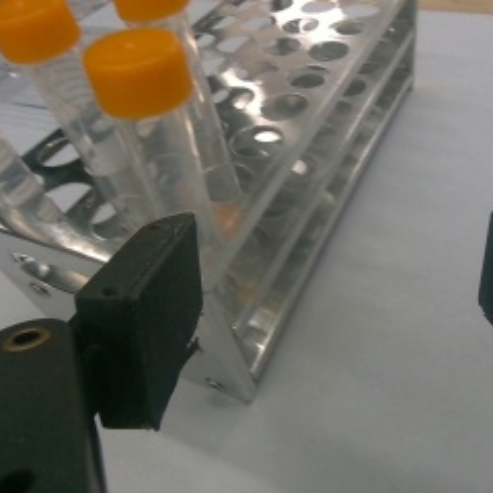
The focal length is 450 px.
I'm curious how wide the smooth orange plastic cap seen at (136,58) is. It's about 0.020 meters across.
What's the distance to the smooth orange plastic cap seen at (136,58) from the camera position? It's about 0.092 meters away.
